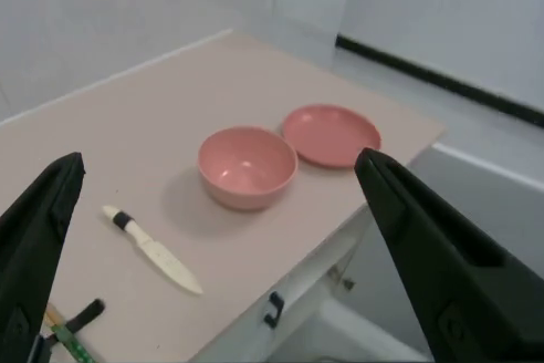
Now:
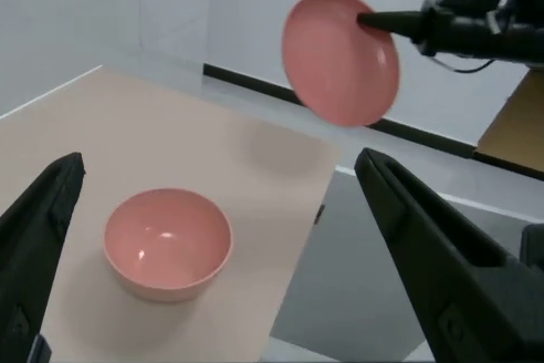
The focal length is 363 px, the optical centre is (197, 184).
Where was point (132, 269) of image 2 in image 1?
[216, 179]
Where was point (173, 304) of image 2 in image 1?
[240, 214]
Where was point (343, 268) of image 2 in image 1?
hidden
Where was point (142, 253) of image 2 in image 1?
[225, 172]
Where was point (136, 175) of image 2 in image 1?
[237, 119]
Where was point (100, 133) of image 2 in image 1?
[216, 83]
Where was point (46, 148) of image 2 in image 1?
[173, 90]
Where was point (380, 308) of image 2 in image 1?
hidden
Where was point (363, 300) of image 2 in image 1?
hidden
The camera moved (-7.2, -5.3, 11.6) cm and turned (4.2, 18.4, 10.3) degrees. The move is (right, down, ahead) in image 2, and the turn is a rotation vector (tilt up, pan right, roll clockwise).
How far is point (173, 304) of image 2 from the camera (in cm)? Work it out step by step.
Same point in image 1: (240, 214)
Lens distortion: small
Corrected for the turn = (240, 214) rotated by (-4.2, -18.4, -10.3) degrees = (130, 244)
Shift in y = 244 − 304 = -60 px
Pixels from centre = 244 − 184 = 60 px
Depth = (focal length × move down − pixels from centre × move ahead) ÷ shift = (363 × (-5.3) − 60 × 11.6) ÷ (-60) = (-1923.9 − 696) ÷ (-60) = -2619.9 ÷ (-60) = 43.7 cm
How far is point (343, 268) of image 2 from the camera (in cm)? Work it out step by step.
Same point in image 1: hidden, so can't triangulate
Depth ≈ 82.3 cm
